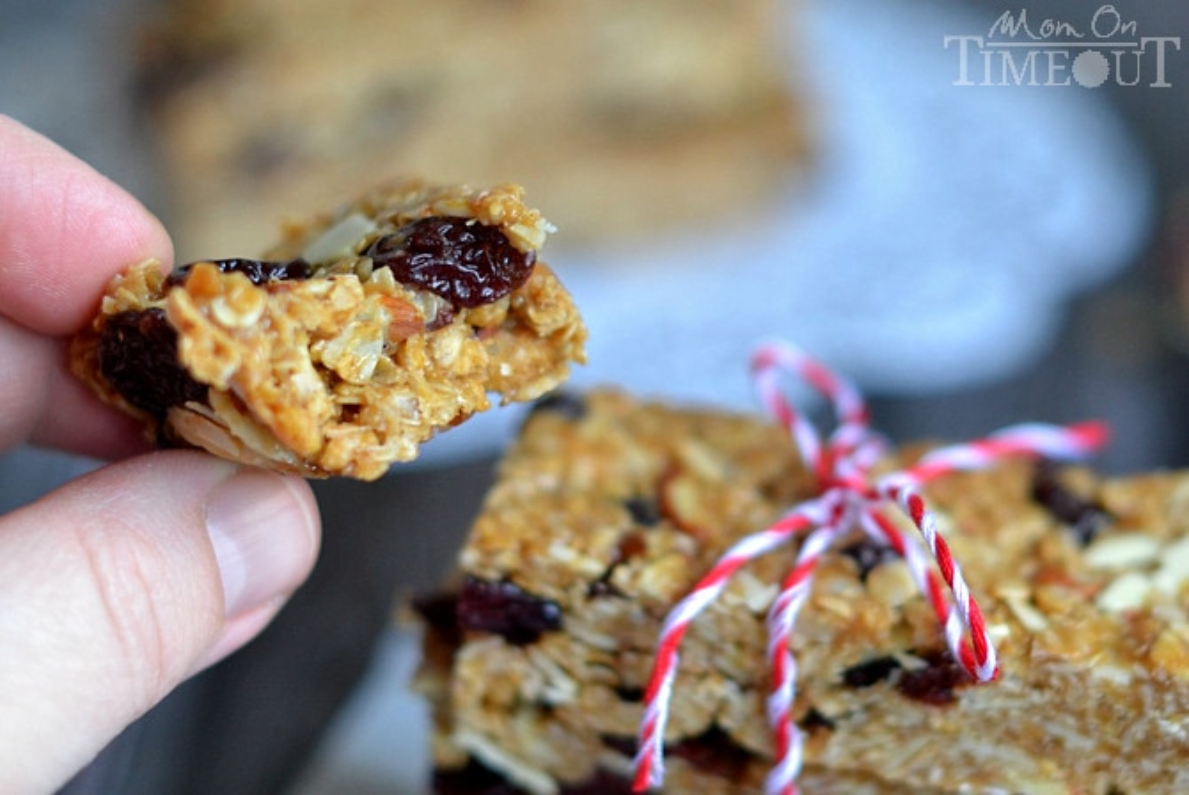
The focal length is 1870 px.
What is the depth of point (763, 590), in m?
0.172
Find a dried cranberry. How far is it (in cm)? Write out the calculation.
Location: (453, 259)
Edges: (368, 247), (531, 272)
Size in the image = √((531 − 368)² + (272 − 247)²) = 165 px
True size ≈ 1.4 cm
Distance from the camera = focal length × true size ÷ size in the image = 1870 × 1.4 ÷ 165 = 15.9 cm
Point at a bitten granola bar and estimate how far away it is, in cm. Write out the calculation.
Location: (341, 334)
Edges: (86, 380), (565, 291)
Size in the image = √((565 − 86)² + (380 − 291)²) = 487 px
True size ≈ 4.1 cm
Distance from the camera = focal length × true size ÷ size in the image = 1870 × 4.1 ÷ 487 = 15.7 cm
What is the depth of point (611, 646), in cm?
17.7
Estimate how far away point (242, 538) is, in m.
0.162
